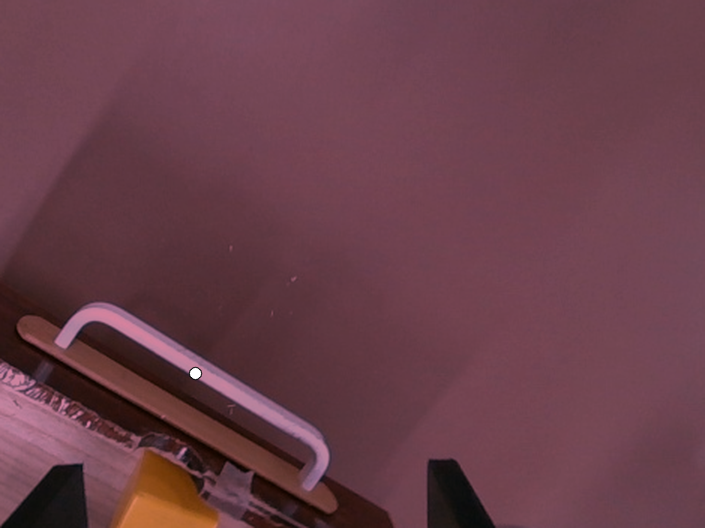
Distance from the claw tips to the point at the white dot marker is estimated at 0.154 m.
